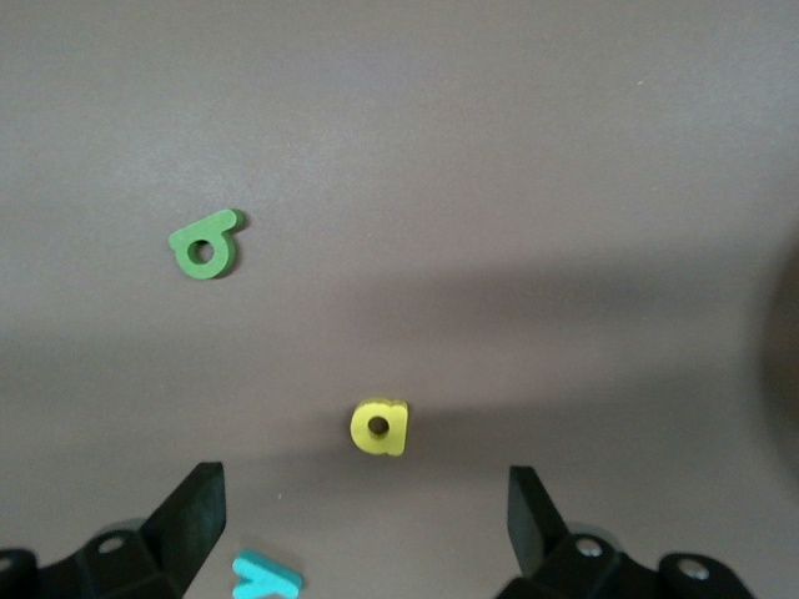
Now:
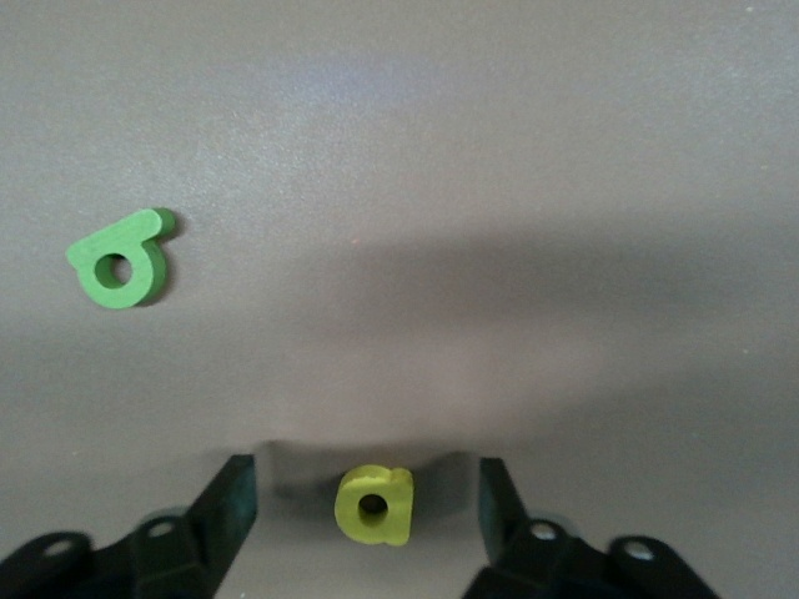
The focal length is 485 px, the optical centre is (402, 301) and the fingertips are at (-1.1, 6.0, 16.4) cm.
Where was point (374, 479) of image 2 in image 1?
[379, 405]
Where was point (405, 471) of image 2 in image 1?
[402, 401]
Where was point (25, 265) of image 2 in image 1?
[136, 247]
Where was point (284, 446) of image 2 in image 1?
[315, 381]
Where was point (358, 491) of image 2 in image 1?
[368, 413]
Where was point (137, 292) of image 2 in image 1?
[216, 268]
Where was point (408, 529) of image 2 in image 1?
[404, 443]
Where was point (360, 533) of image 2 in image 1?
[368, 445]
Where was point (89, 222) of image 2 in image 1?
[182, 218]
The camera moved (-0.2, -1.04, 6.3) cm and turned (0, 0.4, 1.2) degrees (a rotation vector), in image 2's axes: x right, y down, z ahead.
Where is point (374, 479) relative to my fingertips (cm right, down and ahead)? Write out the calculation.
In image 1: (379, 405)
Lens distortion: small
With the camera's turn undone = (379, 405) rotated by (0, -0.4, -1.2) degrees = (378, 406)
Disparity in y = 406 - 479 = -73 px
Pixels from centre = 406 - 301 = 105 px
Depth = (focal length * move down - pixels from centre * move ahead) / disparity = (485 * (-1.04) - 105 * 6.3) / (-73) = (-504.4 - 661.5) / (-73) = -1165.9 / (-73) = 16.0 cm
Right of the camera = (x - centre x) * depth / focal length = (374 - 402) * 16.0 / 485 = -0.9 cm
Down from the camera = (y - centre y) * depth / focal length = (479 - 301) * 16.0 / 485 = 5.9 cm
Offset = (right, down, depth) - fingertips = (-0.9, 5.9, 16.0) - (-1.1, 6.0, 16.4) = (0.2, -0.1, -0.4) cm
Between the fingers? yes
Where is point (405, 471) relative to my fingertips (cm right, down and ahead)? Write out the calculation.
In image 1: (402, 401)
Lens distortion: small
With the camera's turn undone = (402, 401) rotated by (0, -0.4, -1.2) degrees = (401, 401)
Disparity in y = 401 - 471 = -70 px
Pixels from centre = 401 - 301 = 100 px
Depth = (focal length * move down - pixels from centre * move ahead) / disparity = (485 * (-1.04) - 100 * 6.3) / (-70) = (-504.4 - 630) / (-70) = -1134.4 / (-70) = 16.2 cm
Right of the camera = (x - centre x) * depth / focal length = (405 - 402) * 16.2 / 485 = 0.1 cm
Down from the camera = (y - centre y) * depth / focal length = (471 - 301) * 16.2 / 485 = 5.7 cm
Offset = (right, down, depth) - fingertips = (0.1, 5.7, 16.2) - (-1.1, 6.0, 16.4) = (1.2, -0.3, -0.2) cm
Between the fingers? yes
